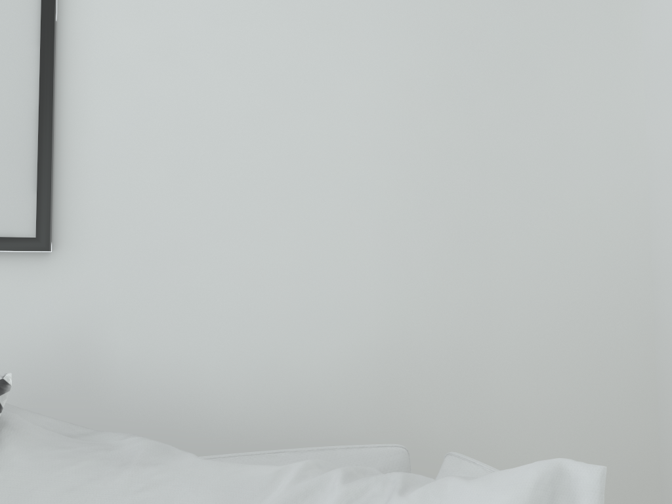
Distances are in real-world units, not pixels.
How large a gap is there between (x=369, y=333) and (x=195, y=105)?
485 mm

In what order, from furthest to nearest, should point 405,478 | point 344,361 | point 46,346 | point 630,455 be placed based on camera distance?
point 630,455
point 344,361
point 46,346
point 405,478

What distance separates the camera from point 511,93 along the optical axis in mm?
1143

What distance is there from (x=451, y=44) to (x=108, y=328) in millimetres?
795

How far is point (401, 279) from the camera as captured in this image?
3.44 feet

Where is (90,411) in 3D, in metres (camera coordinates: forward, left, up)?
(0.88, 0.37, -0.24)

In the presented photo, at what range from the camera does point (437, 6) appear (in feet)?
3.62

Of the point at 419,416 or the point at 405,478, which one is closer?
the point at 405,478

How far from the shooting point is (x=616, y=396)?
3.86 ft

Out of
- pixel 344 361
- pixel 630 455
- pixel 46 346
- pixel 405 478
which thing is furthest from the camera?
pixel 630 455

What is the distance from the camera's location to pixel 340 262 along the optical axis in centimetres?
101

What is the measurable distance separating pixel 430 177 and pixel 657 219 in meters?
0.52

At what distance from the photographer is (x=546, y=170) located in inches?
45.6

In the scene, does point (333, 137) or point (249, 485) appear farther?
point (333, 137)

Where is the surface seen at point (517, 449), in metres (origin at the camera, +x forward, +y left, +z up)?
(1.10, -0.34, -0.37)

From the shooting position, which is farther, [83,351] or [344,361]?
[344,361]

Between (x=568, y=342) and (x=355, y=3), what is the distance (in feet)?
2.51

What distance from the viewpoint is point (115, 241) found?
0.90 meters

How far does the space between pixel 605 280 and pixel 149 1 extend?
1.00 metres

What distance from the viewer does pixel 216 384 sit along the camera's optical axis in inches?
36.9

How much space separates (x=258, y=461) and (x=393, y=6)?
2.69 ft

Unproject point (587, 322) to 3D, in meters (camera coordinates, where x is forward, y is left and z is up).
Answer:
(1.17, -0.50, -0.14)

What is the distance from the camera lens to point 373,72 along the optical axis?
1.05m
